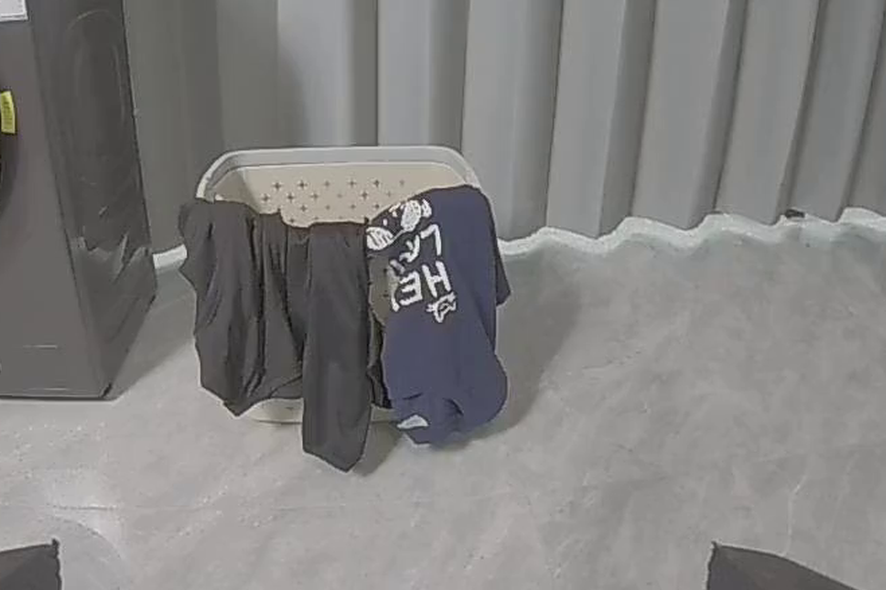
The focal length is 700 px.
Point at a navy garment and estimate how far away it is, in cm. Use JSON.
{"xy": [433, 243], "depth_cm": 84.9}
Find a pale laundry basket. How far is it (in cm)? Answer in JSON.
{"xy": [317, 186], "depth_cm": 111.6}
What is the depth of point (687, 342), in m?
1.178
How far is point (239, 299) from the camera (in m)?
0.849
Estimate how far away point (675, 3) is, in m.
1.417
